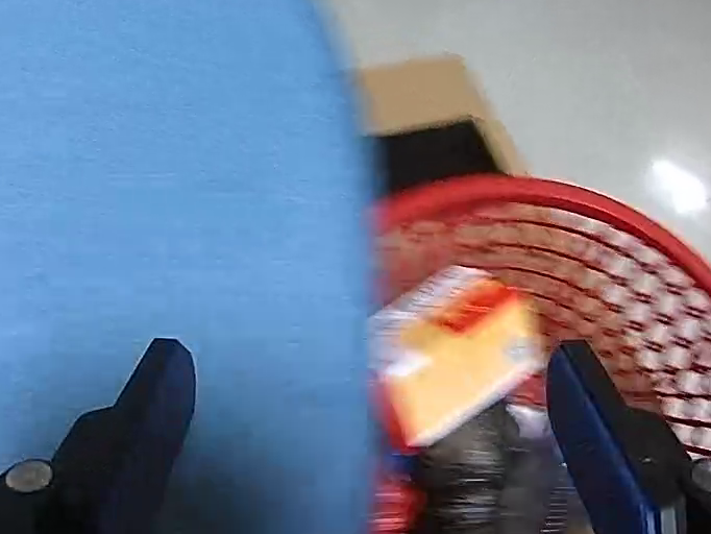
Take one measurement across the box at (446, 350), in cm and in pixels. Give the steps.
Physical size: about 6.7 cm
Edges: (408, 291), (485, 410)
Size in the image = sqrt((485 - 408)^2 + (410 - 291)^2) = 142 px
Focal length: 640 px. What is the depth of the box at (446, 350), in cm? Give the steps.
Distance = focal length * physical size / size in the image = 640 * 6.7 / 142 = 30.2 cm
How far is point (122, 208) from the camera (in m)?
0.210
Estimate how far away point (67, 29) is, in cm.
25.9
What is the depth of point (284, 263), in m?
0.206
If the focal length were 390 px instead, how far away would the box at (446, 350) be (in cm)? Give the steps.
Distance = focal length * physical size / size in the image = 390 * 6.7 / 142 = 18.4 cm
